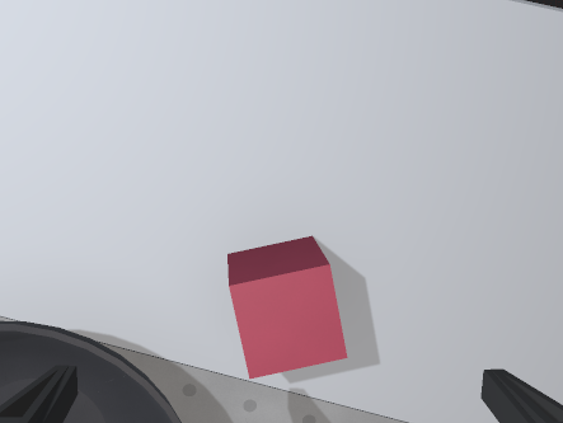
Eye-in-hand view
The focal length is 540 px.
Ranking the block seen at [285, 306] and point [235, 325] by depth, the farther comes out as point [235, 325].
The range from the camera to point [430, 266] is 29.2 centimeters.
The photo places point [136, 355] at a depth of 28.4 centimeters.
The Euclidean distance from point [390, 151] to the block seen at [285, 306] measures 9.6 centimeters.
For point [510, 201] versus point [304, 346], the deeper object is point [510, 201].
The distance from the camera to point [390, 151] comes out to 27.5 centimeters.
